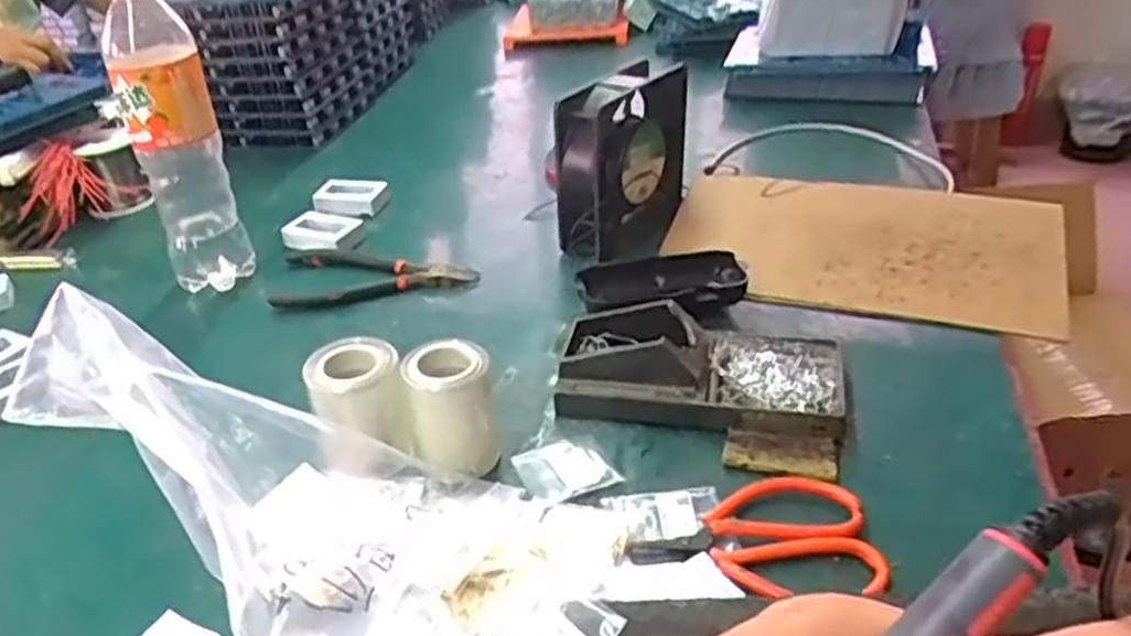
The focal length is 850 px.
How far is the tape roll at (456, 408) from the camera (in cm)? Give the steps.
Opposite edges: (442, 339), (458, 475)
Actual size ~ 7.5 cm
Size in the image = sqrt((458 - 442)**2 + (475 - 339)**2) = 137 px
Depth = focal length * actual size / size in the image = 850 * 7.5 / 137 = 46.5 cm
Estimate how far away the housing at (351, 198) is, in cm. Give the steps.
Opposite edges: (312, 195), (389, 199)
Actual size ~ 7.0 cm
Size in the image = sqrt((389 - 312)**2 + (199 - 195)**2) = 77 px
Depth = focal length * actual size / size in the image = 850 * 7.0 / 77 = 77.3 cm
